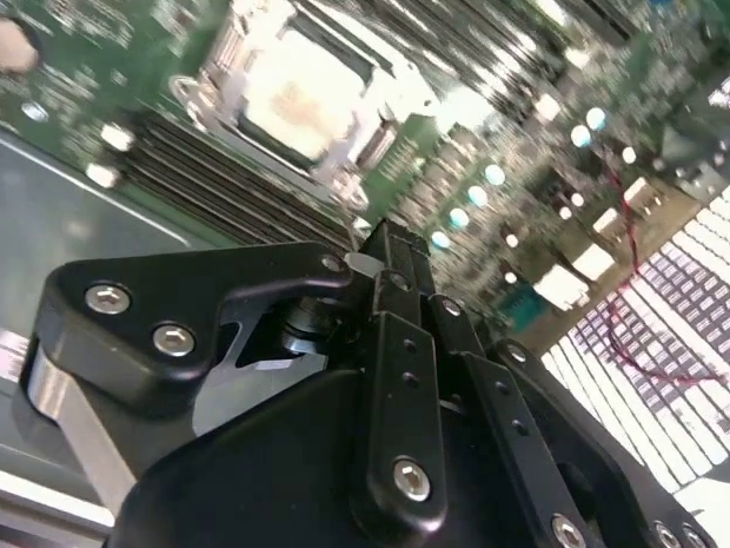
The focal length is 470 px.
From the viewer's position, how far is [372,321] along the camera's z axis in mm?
104

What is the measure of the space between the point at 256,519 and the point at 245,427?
0.015 m

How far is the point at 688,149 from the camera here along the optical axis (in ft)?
0.691

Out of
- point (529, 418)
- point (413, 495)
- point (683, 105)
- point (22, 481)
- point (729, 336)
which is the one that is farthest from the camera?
point (683, 105)

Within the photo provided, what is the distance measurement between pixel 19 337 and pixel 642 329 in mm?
240

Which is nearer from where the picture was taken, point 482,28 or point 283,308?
point 283,308

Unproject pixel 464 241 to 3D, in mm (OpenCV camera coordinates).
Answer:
(53, -17, 248)

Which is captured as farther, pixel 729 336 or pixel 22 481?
pixel 729 336

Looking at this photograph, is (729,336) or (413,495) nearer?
(413,495)

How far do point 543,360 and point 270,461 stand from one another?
202mm

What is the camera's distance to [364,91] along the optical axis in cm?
20.4

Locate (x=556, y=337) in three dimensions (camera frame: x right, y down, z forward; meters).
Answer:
(0.097, 0.032, 0.237)

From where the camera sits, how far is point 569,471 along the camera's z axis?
0.100 m

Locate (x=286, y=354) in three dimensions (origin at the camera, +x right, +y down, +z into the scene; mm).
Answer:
(-19, 19, 111)

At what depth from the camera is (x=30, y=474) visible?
4.52 inches

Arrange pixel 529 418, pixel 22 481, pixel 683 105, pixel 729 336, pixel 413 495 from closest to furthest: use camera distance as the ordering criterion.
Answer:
pixel 413 495 → pixel 529 418 → pixel 22 481 → pixel 729 336 → pixel 683 105

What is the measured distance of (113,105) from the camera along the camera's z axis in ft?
0.694

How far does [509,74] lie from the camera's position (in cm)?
20.4

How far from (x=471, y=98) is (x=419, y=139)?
2.9 cm

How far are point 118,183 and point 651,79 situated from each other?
251 millimetres

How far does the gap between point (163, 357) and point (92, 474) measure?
0.021m

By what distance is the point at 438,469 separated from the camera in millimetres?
68

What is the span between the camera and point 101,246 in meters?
0.202
